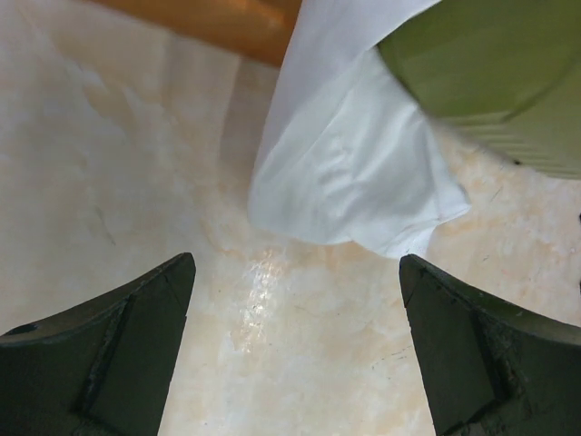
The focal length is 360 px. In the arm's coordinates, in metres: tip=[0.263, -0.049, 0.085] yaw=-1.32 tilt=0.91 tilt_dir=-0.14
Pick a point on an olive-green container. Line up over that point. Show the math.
Olive-green container: at (491, 67)
Where the gripper would land: (249, 246)
Error right in the image ≈ 0.088 m
Error up in the image ≈ 0.087 m
Image right, in the arm's axes = (cos(yaw), sin(yaw)) = (cos(-1.32), sin(-1.32)) = (0.248, -0.969)
Image up, in the arm's axes = (-sin(yaw), cos(yaw)) = (0.969, 0.248)
Move = error right × image right + error up × image up = 0.088 × (0.248, -0.969) + 0.087 × (0.969, 0.248) = (0.106, -0.064) m
Target = tip + move = (0.263, -0.049) + (0.106, -0.064) = (0.369, -0.113) m
Distance to move = √(0.106² + (-0.064)²) = 0.124 m
Lined up already (within 0.02 m)? 0.124 ≥ 0.02, so no
